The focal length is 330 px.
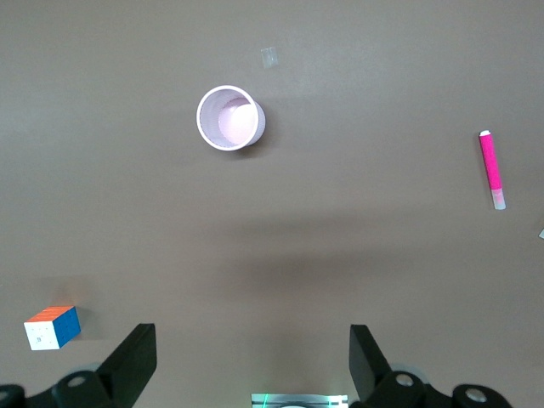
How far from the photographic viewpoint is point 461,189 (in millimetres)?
541

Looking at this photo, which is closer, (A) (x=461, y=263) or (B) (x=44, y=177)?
(A) (x=461, y=263)

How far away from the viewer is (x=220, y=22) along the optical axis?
516 millimetres

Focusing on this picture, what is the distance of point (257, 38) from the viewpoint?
1.692 feet

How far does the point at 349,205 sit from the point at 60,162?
52.9 cm

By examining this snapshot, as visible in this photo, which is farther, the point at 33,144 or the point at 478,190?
the point at 33,144

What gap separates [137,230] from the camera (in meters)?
0.62

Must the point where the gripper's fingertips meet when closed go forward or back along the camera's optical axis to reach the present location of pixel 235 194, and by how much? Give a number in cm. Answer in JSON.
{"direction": "forward", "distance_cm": 41.8}

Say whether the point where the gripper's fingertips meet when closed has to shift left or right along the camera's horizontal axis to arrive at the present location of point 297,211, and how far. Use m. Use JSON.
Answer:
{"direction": "right", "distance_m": 0.051}

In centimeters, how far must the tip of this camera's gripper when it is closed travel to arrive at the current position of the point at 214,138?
38.3

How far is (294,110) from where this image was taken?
53.8 cm

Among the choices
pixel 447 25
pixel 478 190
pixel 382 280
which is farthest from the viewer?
pixel 382 280

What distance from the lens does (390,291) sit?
596mm

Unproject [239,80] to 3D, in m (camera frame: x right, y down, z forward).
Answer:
(-0.058, -0.207, 0.534)

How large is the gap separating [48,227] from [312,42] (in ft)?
1.94

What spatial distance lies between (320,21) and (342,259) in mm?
392

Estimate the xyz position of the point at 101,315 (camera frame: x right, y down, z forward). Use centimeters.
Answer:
(-35.6, 22.2, 67.3)

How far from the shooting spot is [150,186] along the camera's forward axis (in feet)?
1.95

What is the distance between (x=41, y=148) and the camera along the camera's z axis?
0.60 meters

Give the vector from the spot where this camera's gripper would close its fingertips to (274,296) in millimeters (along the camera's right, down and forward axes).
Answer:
(9, 105, 458)

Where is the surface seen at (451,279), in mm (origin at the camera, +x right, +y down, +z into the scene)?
(313, 127, 578)

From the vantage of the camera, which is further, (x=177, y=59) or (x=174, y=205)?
(x=174, y=205)

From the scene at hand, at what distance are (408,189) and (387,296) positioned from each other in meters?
0.20

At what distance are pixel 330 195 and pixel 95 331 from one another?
1.836ft

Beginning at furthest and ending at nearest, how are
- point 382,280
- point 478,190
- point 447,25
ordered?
1. point 382,280
2. point 478,190
3. point 447,25

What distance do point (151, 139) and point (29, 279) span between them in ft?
1.32

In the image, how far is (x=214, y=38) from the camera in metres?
0.52
